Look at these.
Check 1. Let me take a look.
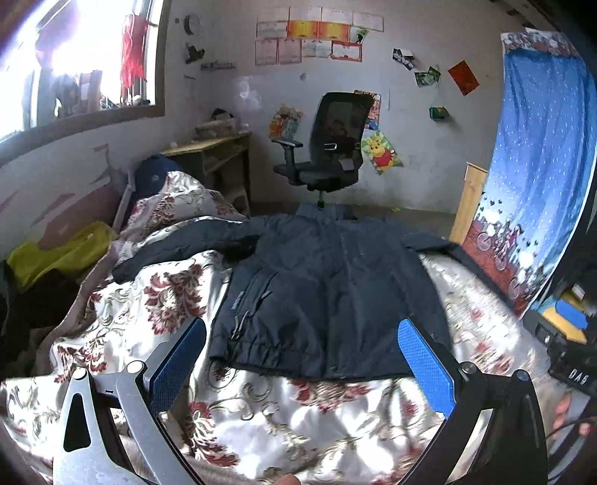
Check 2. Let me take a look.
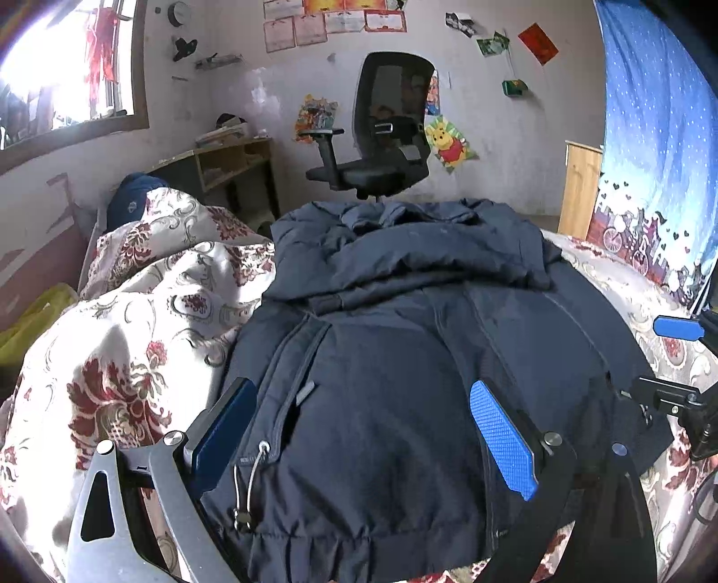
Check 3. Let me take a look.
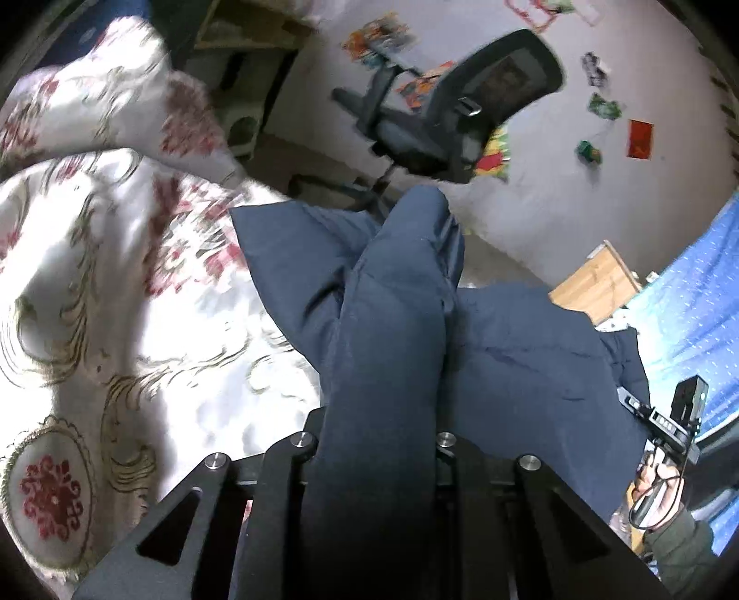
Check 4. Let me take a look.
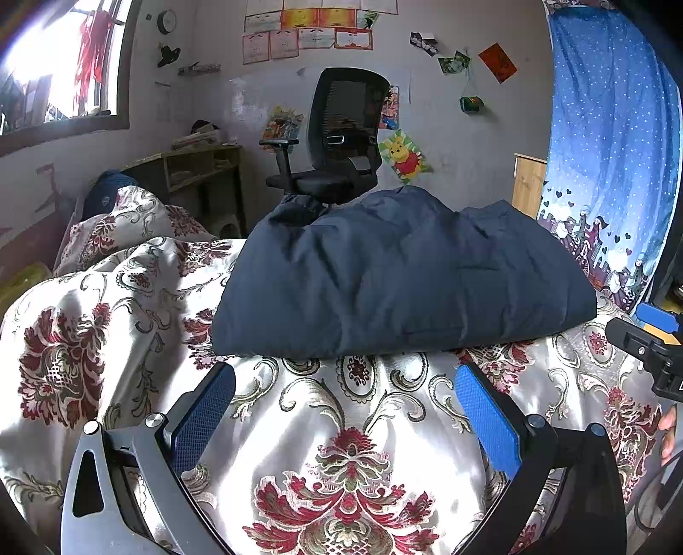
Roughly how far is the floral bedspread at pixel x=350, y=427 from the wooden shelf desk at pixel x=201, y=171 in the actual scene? 131.4 centimetres.
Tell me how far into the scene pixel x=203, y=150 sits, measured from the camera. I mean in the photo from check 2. 68.5 centimetres.
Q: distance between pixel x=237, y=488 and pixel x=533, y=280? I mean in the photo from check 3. 248.4 centimetres.
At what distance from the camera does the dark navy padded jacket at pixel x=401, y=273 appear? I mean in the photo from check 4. 25.2 centimetres.
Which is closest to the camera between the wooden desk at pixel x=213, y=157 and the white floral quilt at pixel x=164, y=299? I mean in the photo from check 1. The white floral quilt.
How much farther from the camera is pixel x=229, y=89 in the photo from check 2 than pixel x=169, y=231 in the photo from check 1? 61.5 centimetres.
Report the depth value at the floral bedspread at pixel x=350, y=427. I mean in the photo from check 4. 22.8 centimetres.
